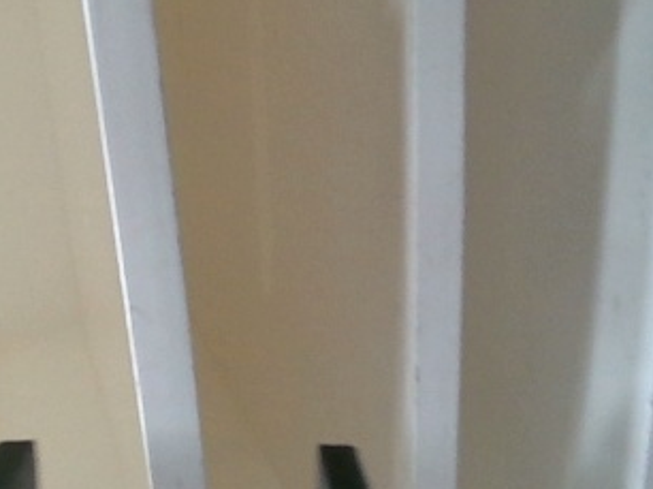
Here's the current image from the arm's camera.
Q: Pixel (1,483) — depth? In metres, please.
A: 0.138 metres.
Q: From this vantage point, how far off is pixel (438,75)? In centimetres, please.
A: 17.4 centimetres.
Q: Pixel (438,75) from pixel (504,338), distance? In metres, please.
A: 0.100 metres.
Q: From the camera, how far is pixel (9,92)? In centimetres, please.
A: 47.8 centimetres.
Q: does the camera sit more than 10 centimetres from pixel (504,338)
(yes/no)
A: Yes.
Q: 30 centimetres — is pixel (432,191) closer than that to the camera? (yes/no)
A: Yes.
